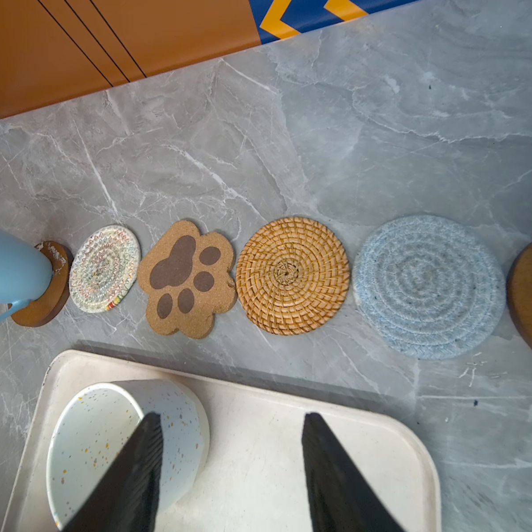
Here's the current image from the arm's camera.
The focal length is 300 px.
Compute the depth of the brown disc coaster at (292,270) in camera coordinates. approximately 280 millimetres
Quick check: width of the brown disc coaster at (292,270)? approximately 106 millimetres
